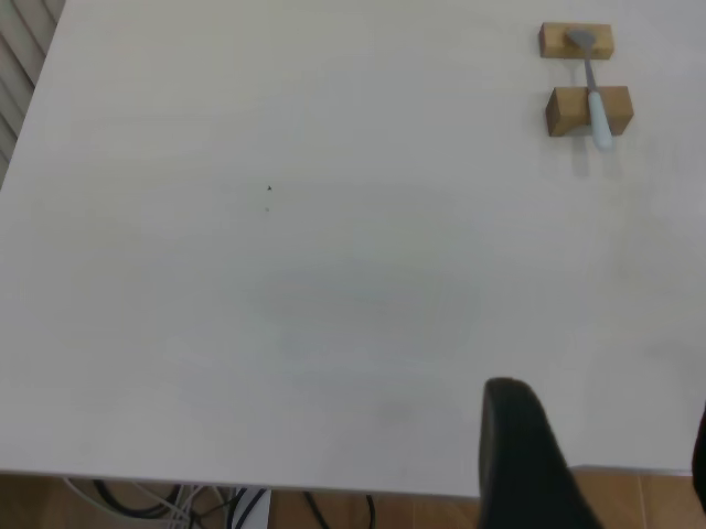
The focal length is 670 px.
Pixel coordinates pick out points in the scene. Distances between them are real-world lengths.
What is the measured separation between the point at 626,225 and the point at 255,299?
11.80 inches

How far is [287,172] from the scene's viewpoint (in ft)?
1.870

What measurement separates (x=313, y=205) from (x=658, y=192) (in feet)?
0.923

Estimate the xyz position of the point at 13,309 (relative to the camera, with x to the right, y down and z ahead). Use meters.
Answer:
(-0.264, 0.028, 0.520)

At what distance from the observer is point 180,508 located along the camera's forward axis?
123.5 centimetres

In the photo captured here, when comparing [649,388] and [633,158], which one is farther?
[633,158]

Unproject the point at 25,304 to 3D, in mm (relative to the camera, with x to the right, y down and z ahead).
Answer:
(-255, 25, 521)

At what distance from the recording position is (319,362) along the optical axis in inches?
19.63

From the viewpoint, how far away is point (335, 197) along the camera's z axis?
1.834 ft

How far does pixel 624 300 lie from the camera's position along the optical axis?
0.516 metres

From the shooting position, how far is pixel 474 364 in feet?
1.628

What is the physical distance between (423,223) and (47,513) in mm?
1097

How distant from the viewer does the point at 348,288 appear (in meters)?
0.524

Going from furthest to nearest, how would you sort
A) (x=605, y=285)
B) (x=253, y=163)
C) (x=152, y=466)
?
1. (x=253, y=163)
2. (x=605, y=285)
3. (x=152, y=466)

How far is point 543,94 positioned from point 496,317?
22.0 cm

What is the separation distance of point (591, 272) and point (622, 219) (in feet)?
0.185

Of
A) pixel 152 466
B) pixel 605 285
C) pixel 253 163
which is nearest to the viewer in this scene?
pixel 152 466

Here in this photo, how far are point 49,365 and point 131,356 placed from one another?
0.196 feet

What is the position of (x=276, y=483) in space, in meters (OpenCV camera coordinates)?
(-0.057, 0.144, 0.462)

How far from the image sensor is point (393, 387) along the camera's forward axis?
0.490 m

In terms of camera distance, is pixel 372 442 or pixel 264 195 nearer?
pixel 372 442

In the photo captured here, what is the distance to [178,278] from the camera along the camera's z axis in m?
0.529
